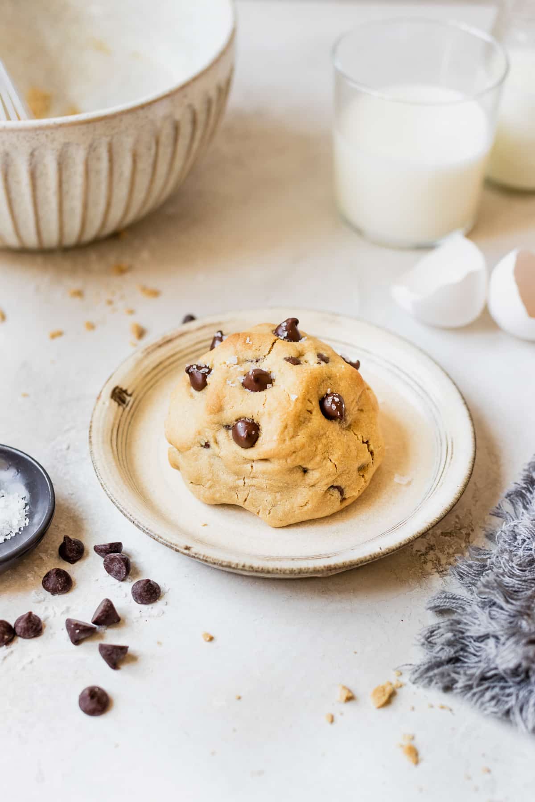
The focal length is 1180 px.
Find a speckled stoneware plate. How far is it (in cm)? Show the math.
Position in the image: (240, 533)
Edges: (93, 456), (475, 450)
Apparent size = sqrt((475 - 93)^2 + (456 - 450)^2) = 382 px
Actual size ≈ 15.4 cm
Distance = focal length * actual size / apparent size = 1180 * 15.4 / 382 = 47.6 cm
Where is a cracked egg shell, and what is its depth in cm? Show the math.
Position in the image: (445, 284)
Edges: (408, 312), (483, 256)
Apparent size = sqrt((483 - 408)^2 + (312 - 256)^2) = 94 px
Actual size ≈ 4.4 cm
Distance = focal length * actual size / apparent size = 1180 * 4.4 / 94 = 55.2 cm
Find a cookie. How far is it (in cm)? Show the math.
Position in the image: (274, 425)
Edges: (171, 394), (380, 457)
Apparent size = sqrt((380 - 171)^2 + (457 - 394)^2) = 218 px
Actual size ≈ 8.4 cm
Distance = focal length * actual size / apparent size = 1180 * 8.4 / 218 = 45.5 cm
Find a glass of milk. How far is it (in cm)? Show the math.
Position in the image: (413, 128)
Edges: (399, 246), (426, 20)
Apparent size = sqrt((426 - 399)^2 + (246 - 20)^2) = 228 px
Actual size ≈ 11.4 cm
Distance = focal length * actual size / apparent size = 1180 * 11.4 / 228 = 59.0 cm
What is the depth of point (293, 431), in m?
0.444
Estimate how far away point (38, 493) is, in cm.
46.4
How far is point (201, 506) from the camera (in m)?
0.466
